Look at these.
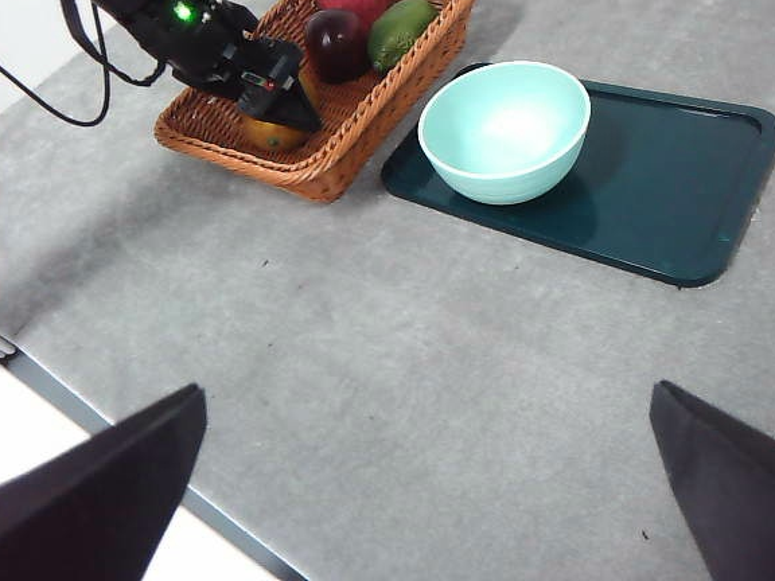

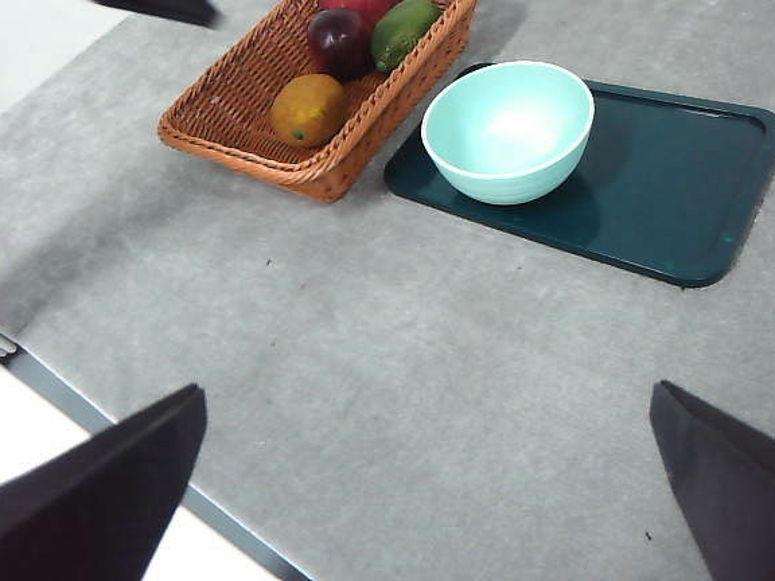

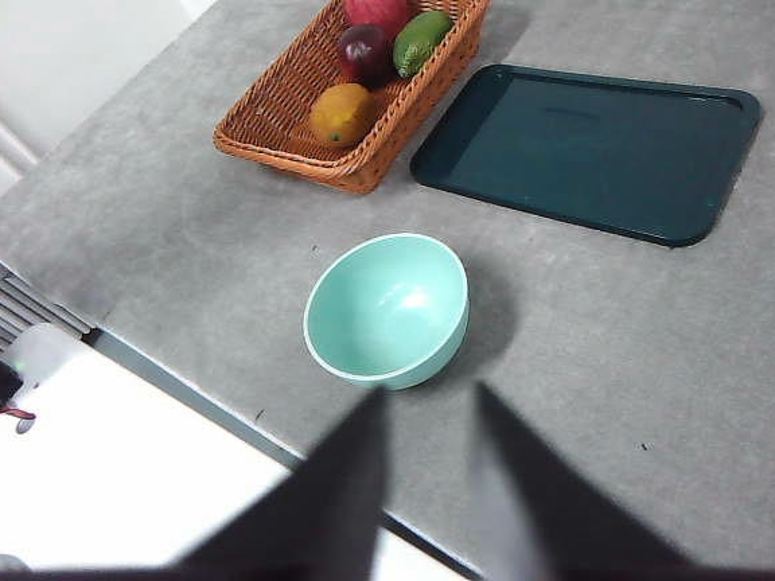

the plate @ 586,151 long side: 268 mm
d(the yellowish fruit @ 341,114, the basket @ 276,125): 108 mm
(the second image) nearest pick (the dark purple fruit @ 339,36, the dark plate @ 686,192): the dark plate
